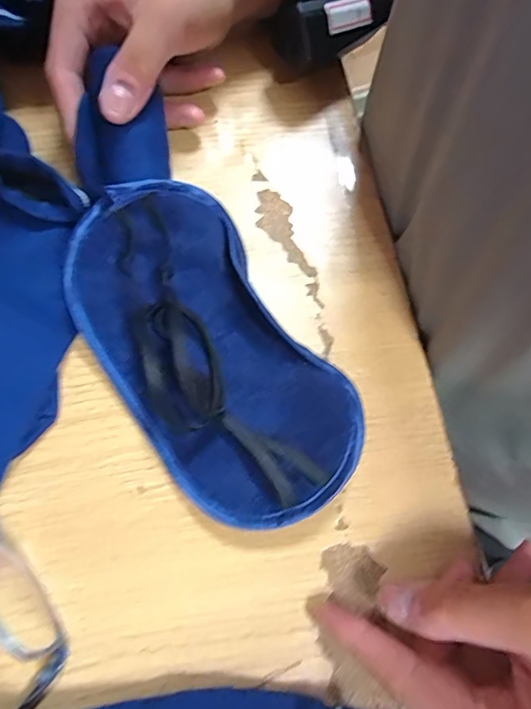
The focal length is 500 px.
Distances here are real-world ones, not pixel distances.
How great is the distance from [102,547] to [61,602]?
27 millimetres

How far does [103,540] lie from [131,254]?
134mm

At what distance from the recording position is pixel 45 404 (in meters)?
0.24

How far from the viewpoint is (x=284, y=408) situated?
0.775 feet

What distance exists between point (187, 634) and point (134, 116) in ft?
0.79

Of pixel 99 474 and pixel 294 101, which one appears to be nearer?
pixel 99 474

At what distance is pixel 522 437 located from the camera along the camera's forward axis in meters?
0.26

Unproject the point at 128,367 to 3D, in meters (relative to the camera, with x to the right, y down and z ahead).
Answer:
(-0.067, 0.006, 0.245)

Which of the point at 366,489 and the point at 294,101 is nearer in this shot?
the point at 366,489

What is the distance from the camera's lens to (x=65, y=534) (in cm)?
22.4

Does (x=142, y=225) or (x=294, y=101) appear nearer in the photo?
(x=142, y=225)

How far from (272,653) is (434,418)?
13.1 centimetres

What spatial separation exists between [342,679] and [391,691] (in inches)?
1.45

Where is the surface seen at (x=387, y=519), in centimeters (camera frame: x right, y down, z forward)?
(5.7, 7.7, 23.3)

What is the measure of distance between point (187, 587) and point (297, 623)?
5.0cm

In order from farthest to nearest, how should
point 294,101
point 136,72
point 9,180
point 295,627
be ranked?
point 294,101 > point 9,180 > point 136,72 > point 295,627

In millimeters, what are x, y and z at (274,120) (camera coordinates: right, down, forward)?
(6, -145, 311)

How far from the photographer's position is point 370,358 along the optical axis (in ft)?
0.86

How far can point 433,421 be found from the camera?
0.821 feet

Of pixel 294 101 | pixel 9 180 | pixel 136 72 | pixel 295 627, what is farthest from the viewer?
pixel 294 101

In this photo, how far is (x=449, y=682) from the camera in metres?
0.18

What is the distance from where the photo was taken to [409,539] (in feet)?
0.76

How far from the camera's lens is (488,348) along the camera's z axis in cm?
21.9
